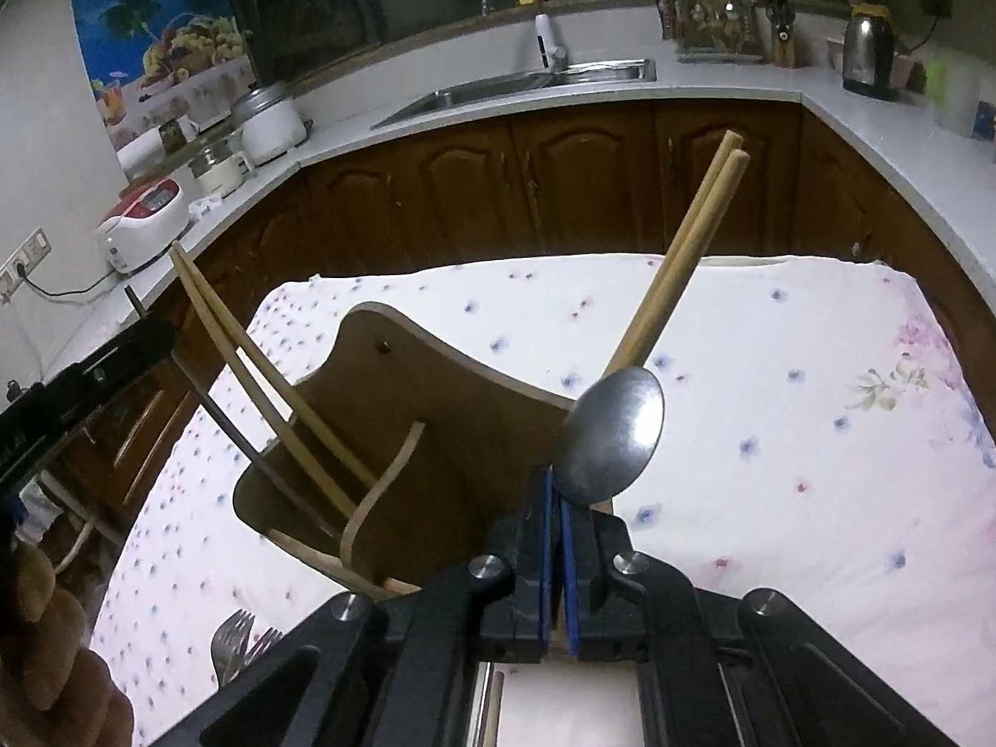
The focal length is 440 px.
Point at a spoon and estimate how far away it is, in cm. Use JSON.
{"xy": [609, 436], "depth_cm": 9.8}
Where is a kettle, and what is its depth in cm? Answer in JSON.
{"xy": [861, 43], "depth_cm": 64.2}
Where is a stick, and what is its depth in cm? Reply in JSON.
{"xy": [301, 408], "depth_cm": 17.7}
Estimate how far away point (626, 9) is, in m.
1.10
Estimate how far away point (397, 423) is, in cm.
17.2
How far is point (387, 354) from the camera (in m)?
0.15
